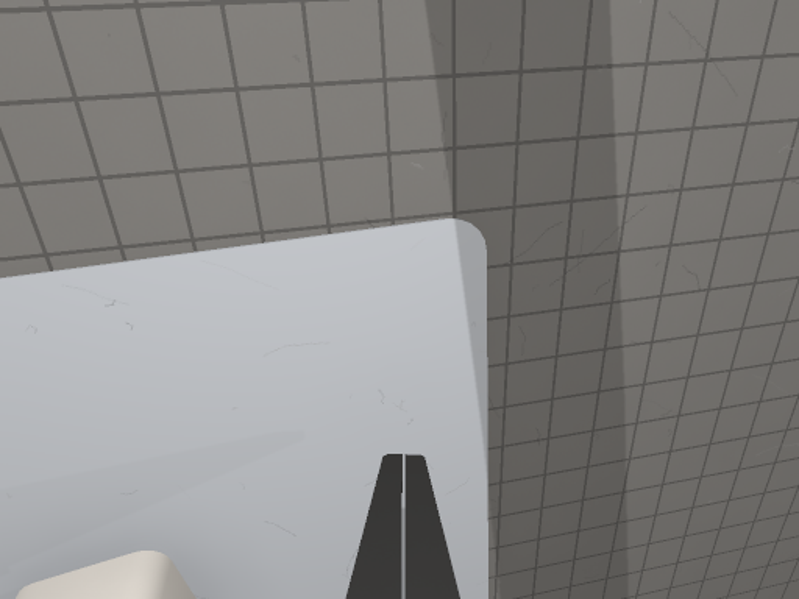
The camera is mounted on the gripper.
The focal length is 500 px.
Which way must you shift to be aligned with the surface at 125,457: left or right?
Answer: Left.
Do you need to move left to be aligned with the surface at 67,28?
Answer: Yes.
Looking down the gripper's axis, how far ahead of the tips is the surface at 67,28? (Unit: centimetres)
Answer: Roughly 1.5 cm.
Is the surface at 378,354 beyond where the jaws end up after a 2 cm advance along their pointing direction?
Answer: Yes.
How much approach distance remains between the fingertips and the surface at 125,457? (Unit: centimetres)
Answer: Roughly 1.3 cm.
